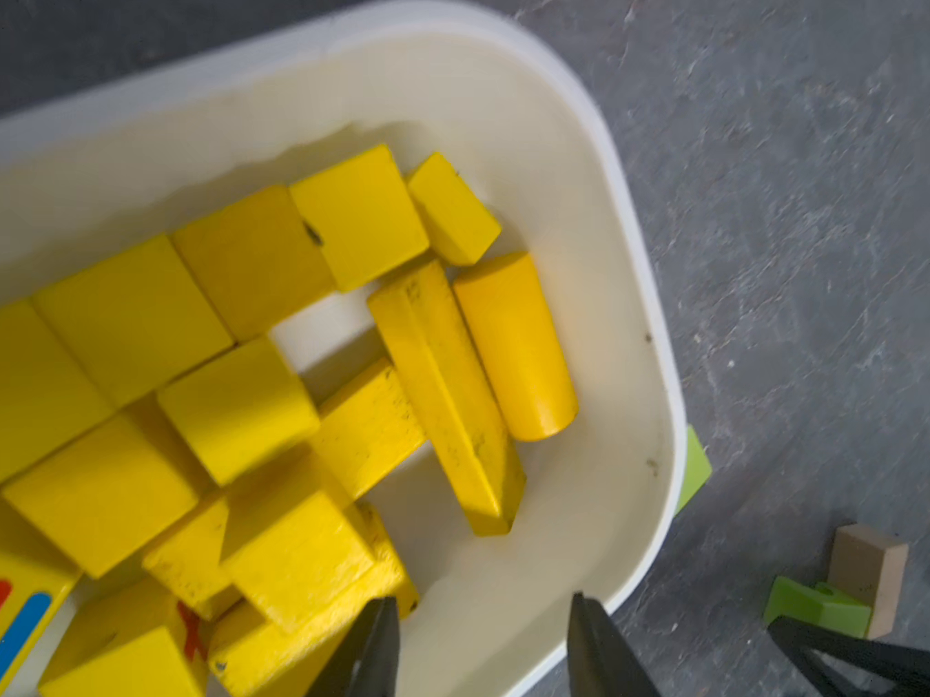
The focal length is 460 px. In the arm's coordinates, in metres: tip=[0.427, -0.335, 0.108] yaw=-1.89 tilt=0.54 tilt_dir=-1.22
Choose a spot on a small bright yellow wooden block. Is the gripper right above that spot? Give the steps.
Small bright yellow wooden block: pixel (122, 683)
Going straight down, the gripper lands at: (383, 481)
Error right in the picture: about -0.076 m
Error up in the picture: about -0.030 m
Picture right, in the arm's axes = (cos(yaw), sin(yaw)) = (cos(-1.89), sin(-1.89)) = (-0.314, -0.949)
Picture up, in the arm's axes = (-sin(yaw), cos(yaw)) = (0.949, -0.314)
Move = error right * picture right + error up * picture up = -0.076 * (-0.314, -0.949) + (-0.030) * (0.949, -0.314) = (-0.005, 0.082) m
New position = tip + move = (0.427, -0.335) + (-0.005, 0.082) = (0.422, -0.253) m
Distance to move = sqrt((-0.005)^2 + 0.082^2) = 0.082 m
Lined up (within 0.02 m)? 0.082 >= 0.02, so no
